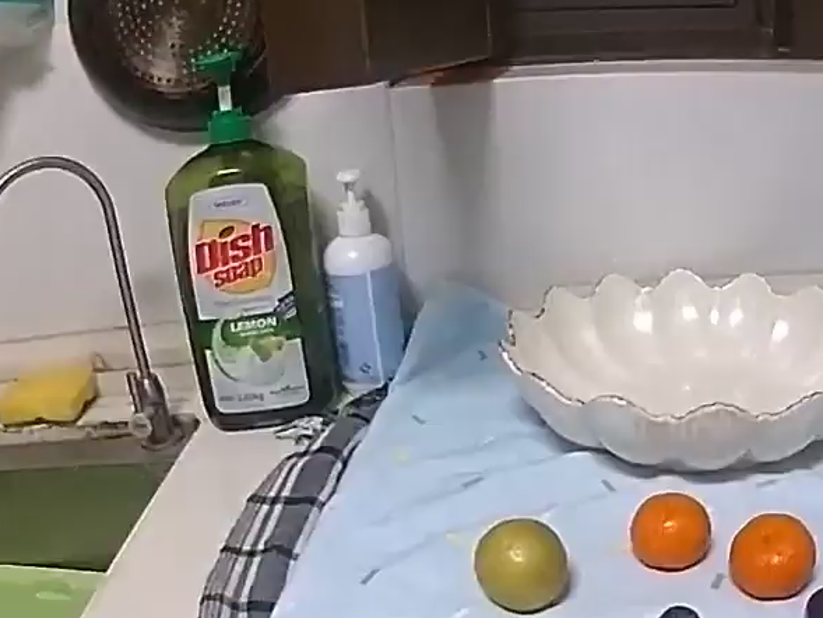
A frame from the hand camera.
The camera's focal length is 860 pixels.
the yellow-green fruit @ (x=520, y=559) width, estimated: 0.048 metres
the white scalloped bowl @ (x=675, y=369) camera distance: 0.703 metres
